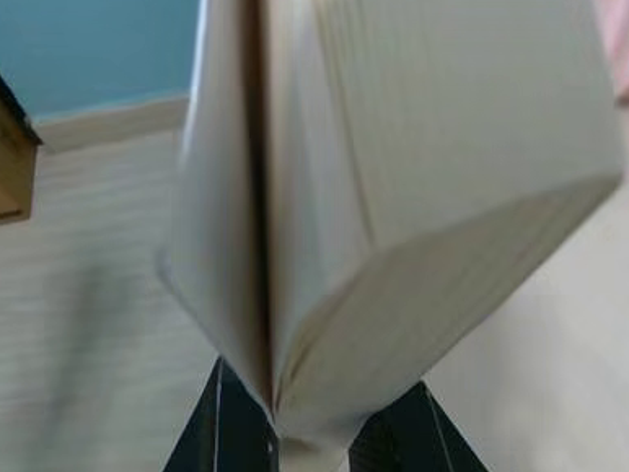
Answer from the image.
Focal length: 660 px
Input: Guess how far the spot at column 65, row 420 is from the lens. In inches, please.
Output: Approx. 33.0 in
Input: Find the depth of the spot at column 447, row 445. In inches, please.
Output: Approx. 3.0 in
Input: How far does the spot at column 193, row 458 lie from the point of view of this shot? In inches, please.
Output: Approx. 2.7 in
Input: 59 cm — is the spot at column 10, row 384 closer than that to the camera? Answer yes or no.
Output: No
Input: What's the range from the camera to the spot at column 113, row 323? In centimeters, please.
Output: Approx. 89.3 cm
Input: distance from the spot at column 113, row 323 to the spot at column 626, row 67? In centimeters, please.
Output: Approx. 69.6 cm
